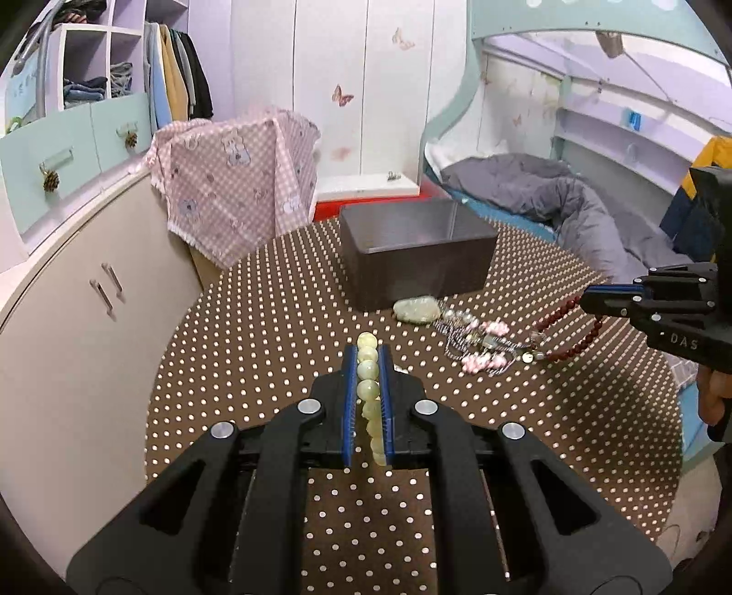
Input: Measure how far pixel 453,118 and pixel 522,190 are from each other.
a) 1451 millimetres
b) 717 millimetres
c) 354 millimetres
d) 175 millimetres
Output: b)
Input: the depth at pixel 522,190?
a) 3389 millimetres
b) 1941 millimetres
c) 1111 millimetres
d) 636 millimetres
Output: c)
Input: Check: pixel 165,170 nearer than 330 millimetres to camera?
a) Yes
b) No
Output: b)
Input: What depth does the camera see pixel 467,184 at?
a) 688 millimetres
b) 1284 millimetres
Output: b)
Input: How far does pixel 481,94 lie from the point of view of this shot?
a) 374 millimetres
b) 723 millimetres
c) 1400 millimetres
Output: c)
